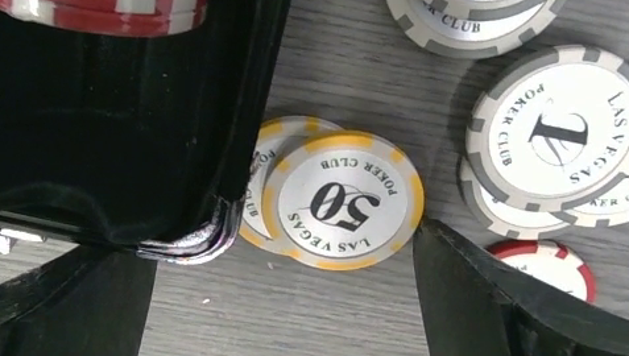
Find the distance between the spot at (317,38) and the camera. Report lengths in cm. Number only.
12.6
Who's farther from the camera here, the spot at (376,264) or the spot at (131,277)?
spot at (376,264)
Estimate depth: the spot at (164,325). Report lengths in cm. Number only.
17.1
